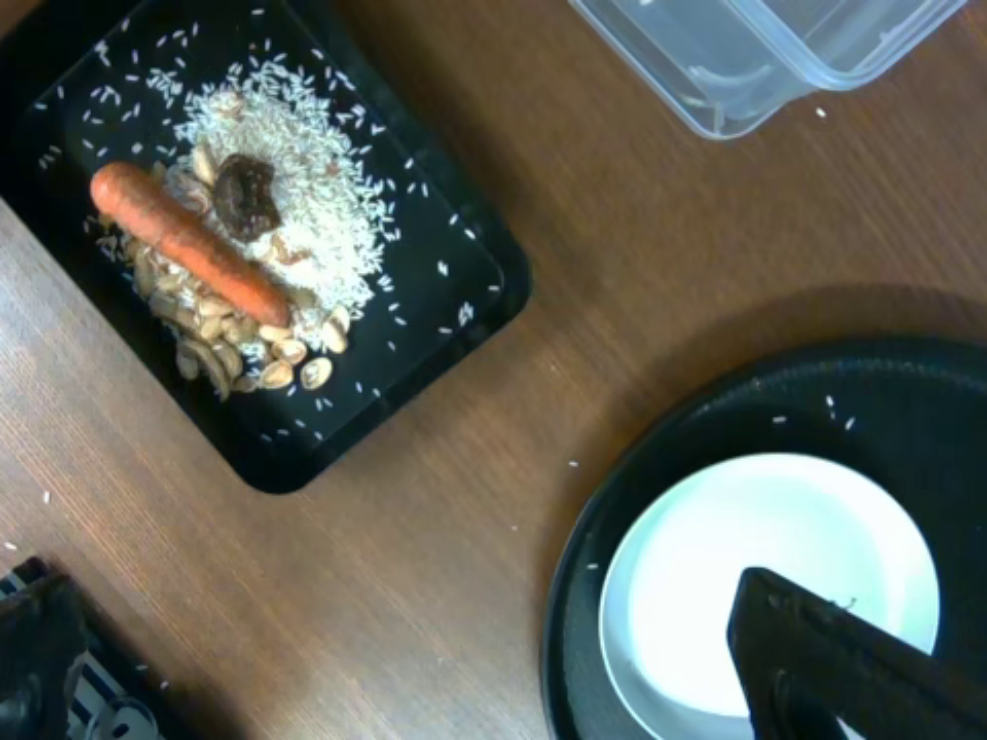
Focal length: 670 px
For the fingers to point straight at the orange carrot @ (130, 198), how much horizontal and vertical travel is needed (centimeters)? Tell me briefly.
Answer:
About 14.4 cm left and 0.2 cm up.
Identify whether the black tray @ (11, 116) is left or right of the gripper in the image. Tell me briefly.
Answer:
Left, no doubt.
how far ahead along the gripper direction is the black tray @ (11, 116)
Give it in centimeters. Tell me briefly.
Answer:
Something like 31.7 cm.
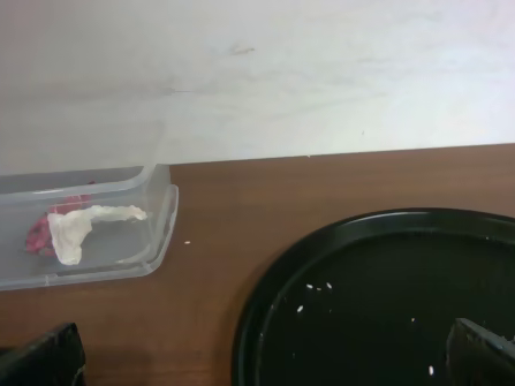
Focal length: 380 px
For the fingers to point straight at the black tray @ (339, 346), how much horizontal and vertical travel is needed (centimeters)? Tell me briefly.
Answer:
About 5.6 cm right and 15.1 cm down.
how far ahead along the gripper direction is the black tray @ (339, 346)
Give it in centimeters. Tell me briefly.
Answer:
Something like 14.2 cm.
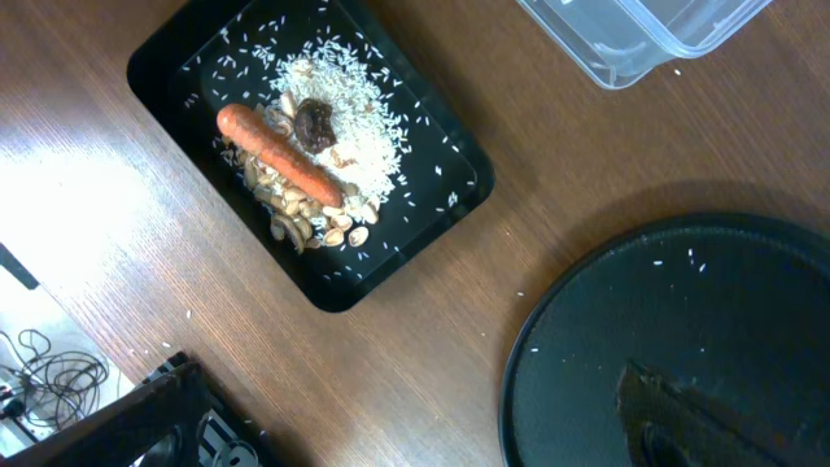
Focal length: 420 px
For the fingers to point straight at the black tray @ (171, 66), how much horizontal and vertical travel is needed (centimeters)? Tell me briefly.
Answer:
About 21.3 cm left and 4.3 cm up.
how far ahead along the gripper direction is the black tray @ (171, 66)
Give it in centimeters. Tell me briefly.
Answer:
Something like 31.9 cm.
